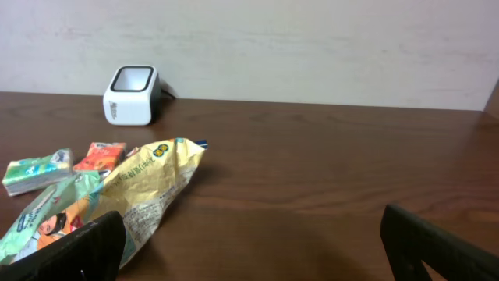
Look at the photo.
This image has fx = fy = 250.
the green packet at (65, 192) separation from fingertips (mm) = 273
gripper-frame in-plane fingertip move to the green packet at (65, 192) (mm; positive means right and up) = [-203, -98]
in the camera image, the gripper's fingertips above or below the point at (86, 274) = above
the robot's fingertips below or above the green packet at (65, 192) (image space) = below
